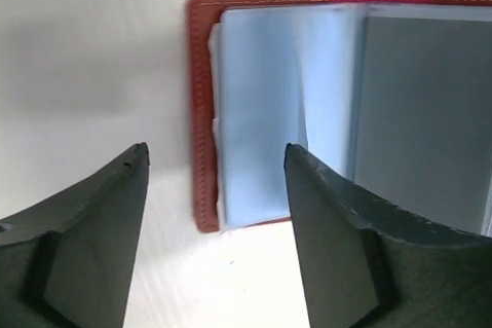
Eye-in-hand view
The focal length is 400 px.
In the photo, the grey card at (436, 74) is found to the right of the gripper.
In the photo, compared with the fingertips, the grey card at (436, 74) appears higher.
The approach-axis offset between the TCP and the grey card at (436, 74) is 1.8 centimeters.
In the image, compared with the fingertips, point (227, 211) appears lower.
